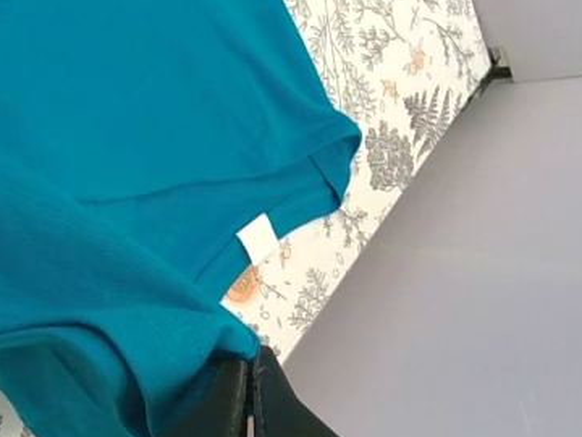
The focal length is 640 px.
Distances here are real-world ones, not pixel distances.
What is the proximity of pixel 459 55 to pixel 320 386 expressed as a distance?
1.022 feet

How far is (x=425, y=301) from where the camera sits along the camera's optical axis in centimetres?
46.8

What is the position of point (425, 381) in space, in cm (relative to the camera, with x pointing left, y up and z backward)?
(-8.8, -10.7, -41.4)

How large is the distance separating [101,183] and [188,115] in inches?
2.56

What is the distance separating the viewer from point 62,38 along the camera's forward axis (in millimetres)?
295

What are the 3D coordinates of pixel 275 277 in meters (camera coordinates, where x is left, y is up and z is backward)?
(0.010, -0.039, -0.416)

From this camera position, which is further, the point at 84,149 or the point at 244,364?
the point at 84,149

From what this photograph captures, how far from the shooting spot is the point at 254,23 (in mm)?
380

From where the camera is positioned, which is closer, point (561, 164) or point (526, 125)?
point (561, 164)

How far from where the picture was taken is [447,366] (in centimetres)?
41.7

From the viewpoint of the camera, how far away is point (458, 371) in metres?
0.410

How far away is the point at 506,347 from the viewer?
0.409 m

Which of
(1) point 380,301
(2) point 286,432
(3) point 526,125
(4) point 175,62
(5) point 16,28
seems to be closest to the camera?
(2) point 286,432

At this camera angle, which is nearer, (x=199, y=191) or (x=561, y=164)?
(x=199, y=191)

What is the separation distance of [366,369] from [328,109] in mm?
179

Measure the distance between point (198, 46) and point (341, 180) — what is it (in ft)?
0.477

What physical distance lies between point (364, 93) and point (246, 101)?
12.8 cm

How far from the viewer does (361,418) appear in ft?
1.349

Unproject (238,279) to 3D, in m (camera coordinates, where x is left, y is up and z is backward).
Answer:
(0.033, -0.038, -0.392)

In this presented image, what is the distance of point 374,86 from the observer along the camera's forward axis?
482 mm

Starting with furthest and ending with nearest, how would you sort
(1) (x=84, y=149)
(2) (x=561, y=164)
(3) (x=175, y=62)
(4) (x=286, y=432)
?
(2) (x=561, y=164) → (3) (x=175, y=62) → (1) (x=84, y=149) → (4) (x=286, y=432)

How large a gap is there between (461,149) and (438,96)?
0.070 m

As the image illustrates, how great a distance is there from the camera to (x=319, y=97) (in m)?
0.422
